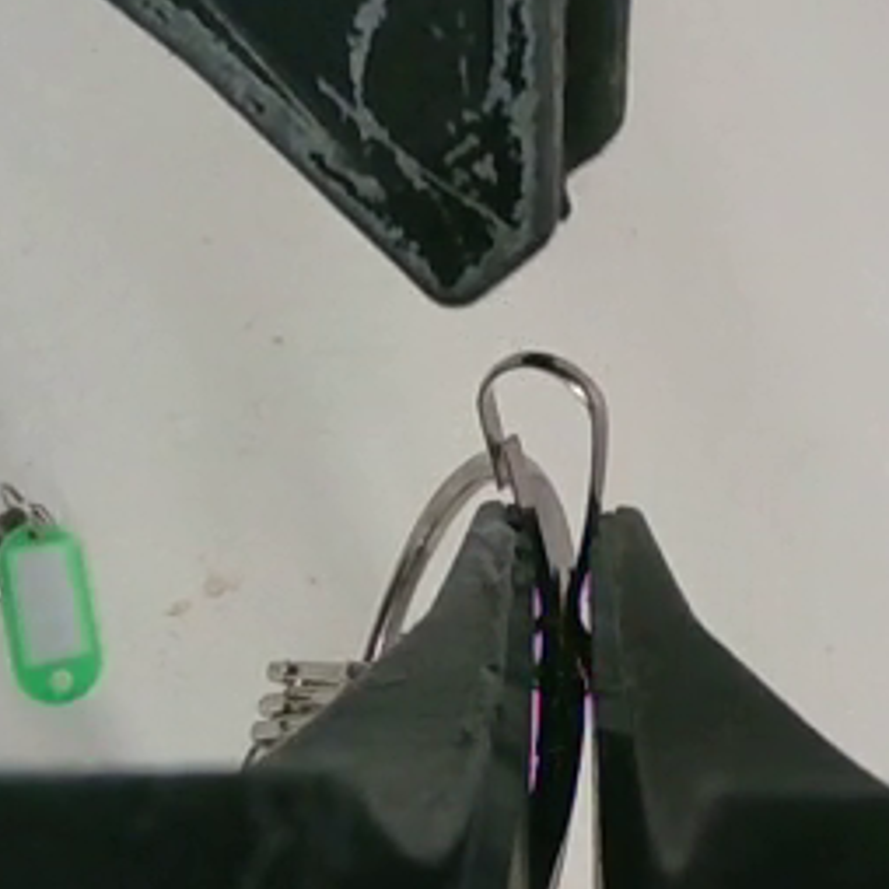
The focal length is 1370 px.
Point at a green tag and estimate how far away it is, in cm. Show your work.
Pixel: (54, 635)
Edges: (32, 523), (64, 702)
Span in pixels = √((64 − 32)² + (702 − 523)²) = 182 px
Physical span ≈ 4.8 cm
Depth = focal length × physical span ÷ span in pixels = 1370 × 4.8 ÷ 182 = 36.1 cm
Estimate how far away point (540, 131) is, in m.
0.105
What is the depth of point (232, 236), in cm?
43.3
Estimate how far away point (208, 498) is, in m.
0.395
